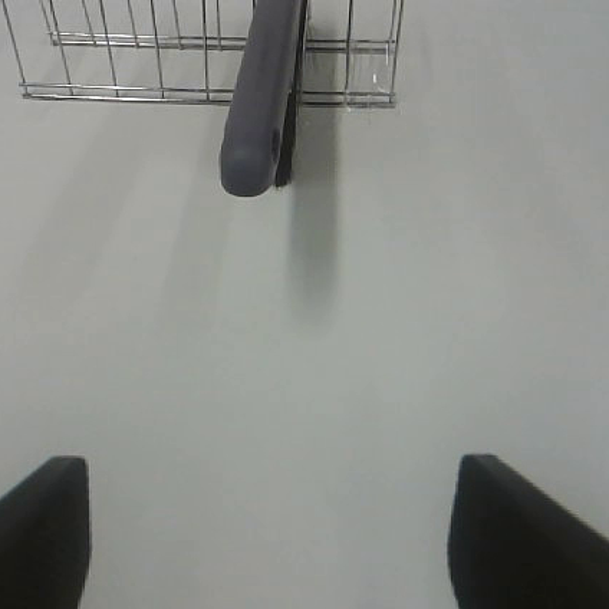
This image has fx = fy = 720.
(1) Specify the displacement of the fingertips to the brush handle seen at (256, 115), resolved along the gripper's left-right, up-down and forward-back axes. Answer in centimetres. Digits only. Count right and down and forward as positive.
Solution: -0.1, -3.9, 27.1
